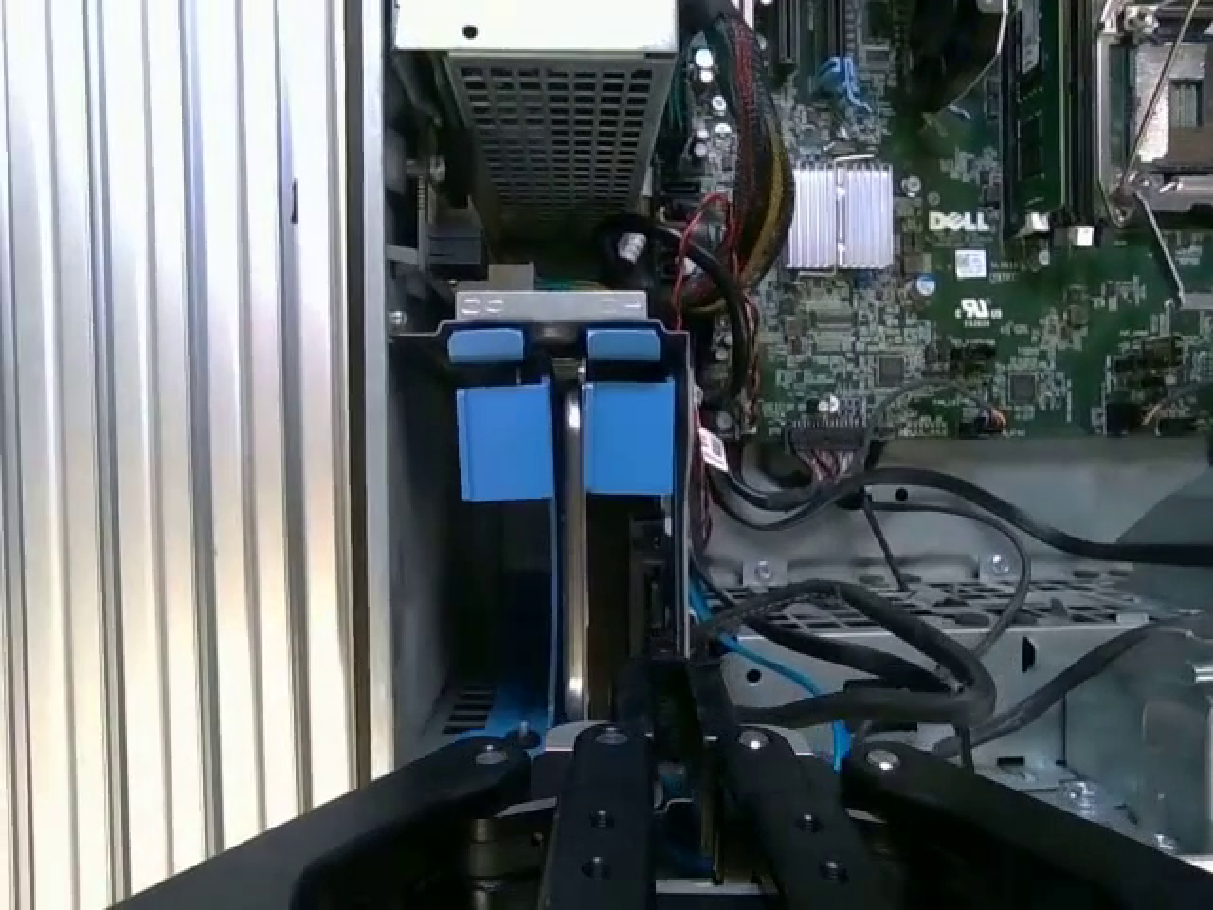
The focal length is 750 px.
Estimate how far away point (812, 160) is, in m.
0.313
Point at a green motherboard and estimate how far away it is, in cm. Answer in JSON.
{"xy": [986, 283], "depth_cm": 32.1}
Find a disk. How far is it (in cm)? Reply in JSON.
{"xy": [620, 435], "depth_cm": 17.5}
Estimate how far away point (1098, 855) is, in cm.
7.9
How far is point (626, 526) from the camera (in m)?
0.180
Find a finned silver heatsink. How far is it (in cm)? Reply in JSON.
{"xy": [838, 213], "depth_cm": 31.1}
